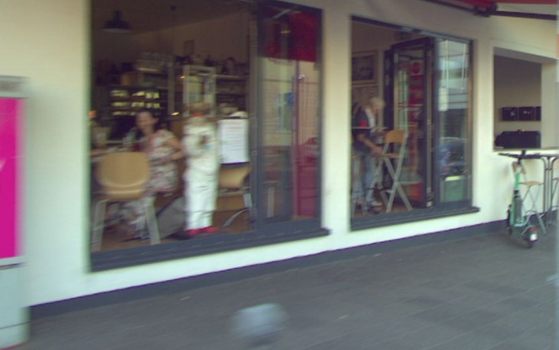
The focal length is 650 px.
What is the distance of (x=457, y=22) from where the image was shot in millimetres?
8376

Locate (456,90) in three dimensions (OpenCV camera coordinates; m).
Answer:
(2.49, -1.15, 8.88)

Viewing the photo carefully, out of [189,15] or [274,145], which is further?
[189,15]

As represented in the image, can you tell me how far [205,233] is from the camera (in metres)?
6.46

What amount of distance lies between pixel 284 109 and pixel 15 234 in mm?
3165

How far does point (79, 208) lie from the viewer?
17.7 ft

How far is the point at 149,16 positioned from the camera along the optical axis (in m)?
14.1

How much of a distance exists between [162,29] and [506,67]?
825cm

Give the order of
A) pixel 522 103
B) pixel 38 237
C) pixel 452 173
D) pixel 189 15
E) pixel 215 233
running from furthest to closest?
pixel 522 103
pixel 189 15
pixel 452 173
pixel 215 233
pixel 38 237

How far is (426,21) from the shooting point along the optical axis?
8.07 meters

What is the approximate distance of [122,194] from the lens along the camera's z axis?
6013 mm

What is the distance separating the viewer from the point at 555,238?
341 inches

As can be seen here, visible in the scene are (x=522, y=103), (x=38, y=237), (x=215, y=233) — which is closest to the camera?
(x=38, y=237)

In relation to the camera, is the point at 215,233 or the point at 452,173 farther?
the point at 452,173

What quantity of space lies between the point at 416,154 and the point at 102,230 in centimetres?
446

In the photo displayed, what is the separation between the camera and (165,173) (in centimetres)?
680

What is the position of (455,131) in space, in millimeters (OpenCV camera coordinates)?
(2511, -592, 9004)

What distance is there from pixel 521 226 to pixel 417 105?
7.07 ft

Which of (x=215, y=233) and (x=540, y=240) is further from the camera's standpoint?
(x=540, y=240)

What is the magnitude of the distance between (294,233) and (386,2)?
2.89 m

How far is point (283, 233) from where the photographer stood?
6758mm

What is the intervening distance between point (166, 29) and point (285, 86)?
28.8ft

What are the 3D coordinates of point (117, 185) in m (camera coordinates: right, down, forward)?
(-1.41, 0.09, 6.01)
